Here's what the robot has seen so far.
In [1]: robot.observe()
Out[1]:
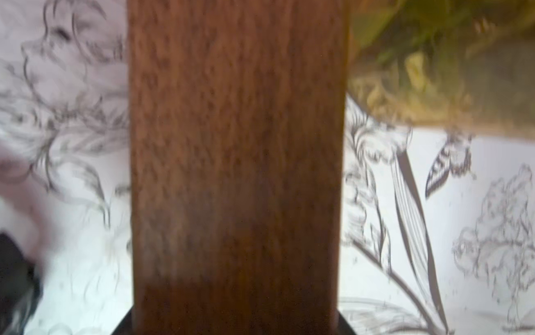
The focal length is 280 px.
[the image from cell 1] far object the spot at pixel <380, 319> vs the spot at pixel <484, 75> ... The spot at pixel <380, 319>.
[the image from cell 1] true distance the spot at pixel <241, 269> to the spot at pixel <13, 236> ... 118 millimeters.
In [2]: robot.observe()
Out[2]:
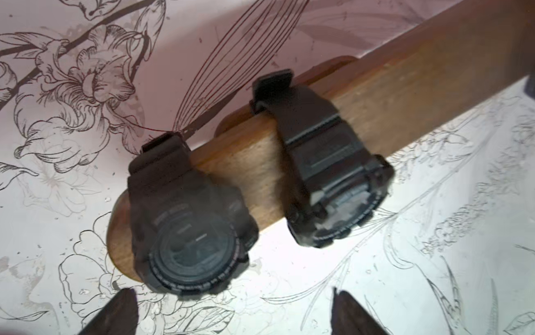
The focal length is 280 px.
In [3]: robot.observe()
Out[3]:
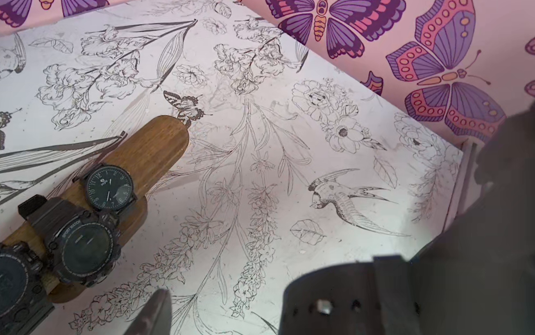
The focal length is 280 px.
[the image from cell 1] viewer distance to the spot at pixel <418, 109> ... 169 millimeters.
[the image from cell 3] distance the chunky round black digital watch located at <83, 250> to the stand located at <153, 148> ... 113 millimeters.
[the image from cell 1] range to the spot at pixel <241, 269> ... 63 millimeters.
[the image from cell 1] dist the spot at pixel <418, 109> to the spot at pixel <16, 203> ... 211 millimeters.
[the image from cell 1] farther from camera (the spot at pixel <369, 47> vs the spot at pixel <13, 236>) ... The spot at pixel <369, 47>.
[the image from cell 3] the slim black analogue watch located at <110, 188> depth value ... 237 millimeters.
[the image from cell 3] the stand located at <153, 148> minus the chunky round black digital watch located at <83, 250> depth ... 78 millimeters.
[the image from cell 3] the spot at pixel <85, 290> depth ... 263 millimeters.
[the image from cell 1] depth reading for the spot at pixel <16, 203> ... 111 millimeters.
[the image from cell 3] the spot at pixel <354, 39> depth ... 617 millimeters.
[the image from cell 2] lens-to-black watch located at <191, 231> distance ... 105 millimeters.
